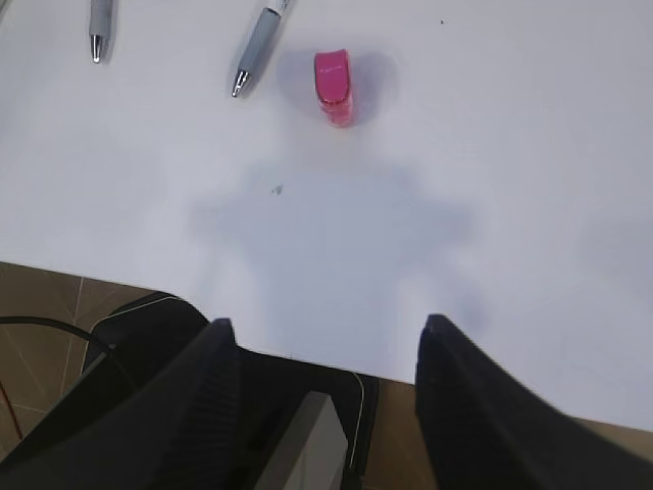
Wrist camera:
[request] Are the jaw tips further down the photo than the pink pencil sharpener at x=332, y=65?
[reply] Yes
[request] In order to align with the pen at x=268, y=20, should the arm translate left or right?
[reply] left
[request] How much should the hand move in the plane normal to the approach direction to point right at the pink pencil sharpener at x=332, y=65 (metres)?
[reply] 0.008 to the right, 0.040 up
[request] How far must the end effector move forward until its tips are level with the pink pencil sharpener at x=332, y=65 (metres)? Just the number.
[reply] 0.183
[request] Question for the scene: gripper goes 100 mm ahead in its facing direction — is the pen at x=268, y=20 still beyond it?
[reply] Yes
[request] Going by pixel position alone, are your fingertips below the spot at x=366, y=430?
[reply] No
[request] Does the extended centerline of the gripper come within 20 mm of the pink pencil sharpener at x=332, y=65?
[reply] No
